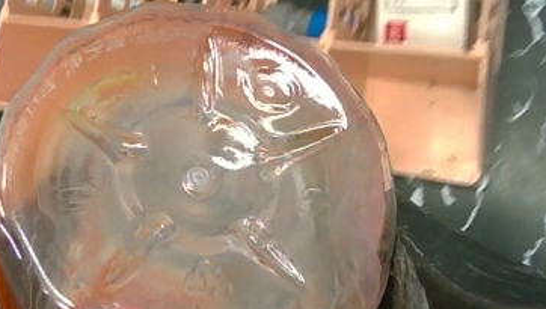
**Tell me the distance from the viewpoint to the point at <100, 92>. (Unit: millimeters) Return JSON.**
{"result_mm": 92}

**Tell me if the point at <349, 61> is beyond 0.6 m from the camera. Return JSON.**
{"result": false}

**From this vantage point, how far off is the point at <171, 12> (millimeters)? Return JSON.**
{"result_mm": 98}

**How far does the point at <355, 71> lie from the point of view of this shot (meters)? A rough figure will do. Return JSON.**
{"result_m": 0.39}

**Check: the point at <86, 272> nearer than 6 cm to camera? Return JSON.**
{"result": false}

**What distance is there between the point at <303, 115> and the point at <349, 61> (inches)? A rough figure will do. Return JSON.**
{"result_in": 11}

